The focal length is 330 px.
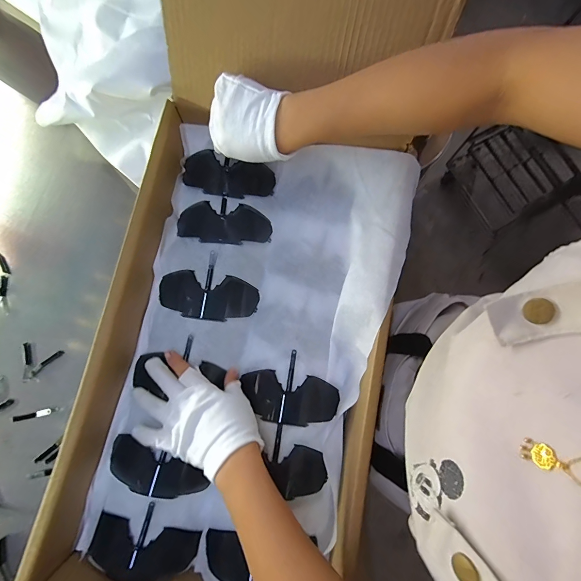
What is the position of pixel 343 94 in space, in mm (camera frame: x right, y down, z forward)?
(53, -196, 328)

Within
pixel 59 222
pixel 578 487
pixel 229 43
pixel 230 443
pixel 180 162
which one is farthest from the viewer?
pixel 59 222

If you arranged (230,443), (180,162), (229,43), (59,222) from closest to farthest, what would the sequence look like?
1. (230,443)
2. (229,43)
3. (180,162)
4. (59,222)

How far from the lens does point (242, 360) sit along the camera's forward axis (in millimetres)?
453

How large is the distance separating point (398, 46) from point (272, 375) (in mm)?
414

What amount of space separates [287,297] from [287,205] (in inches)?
5.61

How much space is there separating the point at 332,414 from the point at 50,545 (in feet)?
1.16

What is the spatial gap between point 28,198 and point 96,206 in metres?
0.55

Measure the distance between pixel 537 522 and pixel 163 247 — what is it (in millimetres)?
468

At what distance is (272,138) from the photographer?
0.36m

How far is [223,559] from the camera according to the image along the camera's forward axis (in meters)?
0.40

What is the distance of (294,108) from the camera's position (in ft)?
1.13

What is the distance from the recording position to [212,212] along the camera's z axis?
45.8cm

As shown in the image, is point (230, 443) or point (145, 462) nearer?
point (230, 443)

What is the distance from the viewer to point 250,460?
326mm

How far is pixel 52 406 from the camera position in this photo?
1.364 ft

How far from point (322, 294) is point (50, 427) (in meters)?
0.38

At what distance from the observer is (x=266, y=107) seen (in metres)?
0.35

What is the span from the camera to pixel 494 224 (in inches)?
52.10

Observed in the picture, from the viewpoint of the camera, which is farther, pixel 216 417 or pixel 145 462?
pixel 145 462

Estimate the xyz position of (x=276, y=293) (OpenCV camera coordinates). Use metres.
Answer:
(-0.020, 0.004, 0.458)

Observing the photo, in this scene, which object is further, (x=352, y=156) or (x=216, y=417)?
(x=352, y=156)

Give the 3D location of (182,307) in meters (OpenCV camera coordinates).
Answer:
(-0.144, 0.022, 0.434)
